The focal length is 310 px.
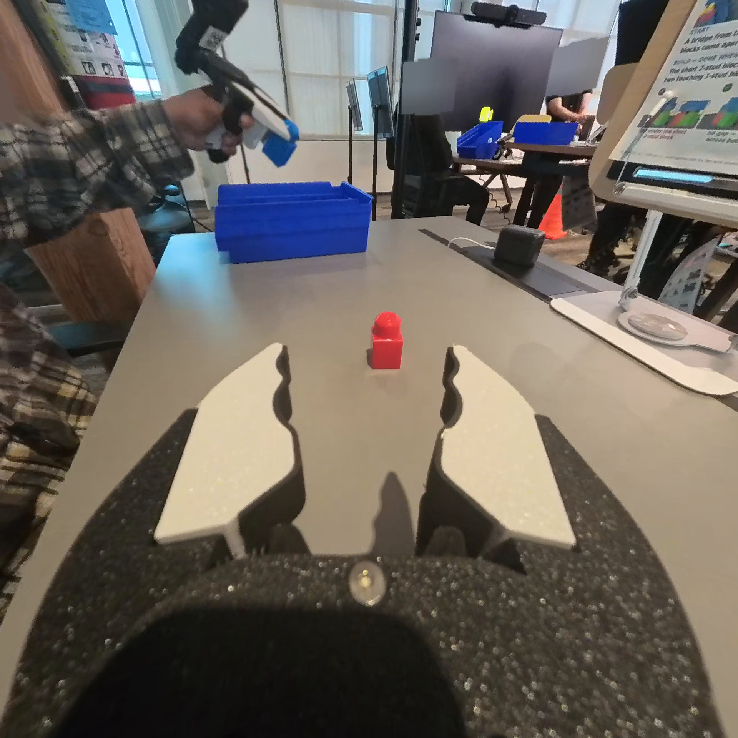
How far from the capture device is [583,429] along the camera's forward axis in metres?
0.280

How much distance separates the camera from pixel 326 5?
3.725 meters

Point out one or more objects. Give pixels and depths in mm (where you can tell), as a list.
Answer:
- grey desk (459, 303): 471 mm
- white cable (463, 238)
- small red one-stud block (386, 344): 320 mm

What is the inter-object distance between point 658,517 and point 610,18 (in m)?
7.969

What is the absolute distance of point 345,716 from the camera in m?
0.037

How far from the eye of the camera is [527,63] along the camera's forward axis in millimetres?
3619

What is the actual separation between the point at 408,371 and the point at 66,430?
35.6cm

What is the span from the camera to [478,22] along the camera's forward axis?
3240 millimetres

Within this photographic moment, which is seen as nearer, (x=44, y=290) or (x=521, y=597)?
(x=521, y=597)

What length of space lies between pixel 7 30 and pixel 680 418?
41.95 inches

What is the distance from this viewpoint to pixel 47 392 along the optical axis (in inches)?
12.64

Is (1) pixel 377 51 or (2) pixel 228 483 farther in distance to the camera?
(1) pixel 377 51

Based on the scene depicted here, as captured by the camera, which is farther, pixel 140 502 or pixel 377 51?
pixel 377 51

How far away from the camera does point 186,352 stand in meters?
0.359

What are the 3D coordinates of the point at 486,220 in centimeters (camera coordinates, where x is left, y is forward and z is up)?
(-150.2, 396.1, 189.5)

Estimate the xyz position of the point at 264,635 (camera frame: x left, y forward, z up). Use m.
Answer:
(0.015, 0.044, -0.037)

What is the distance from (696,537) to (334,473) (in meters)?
0.249

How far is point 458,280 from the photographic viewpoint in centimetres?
54.3
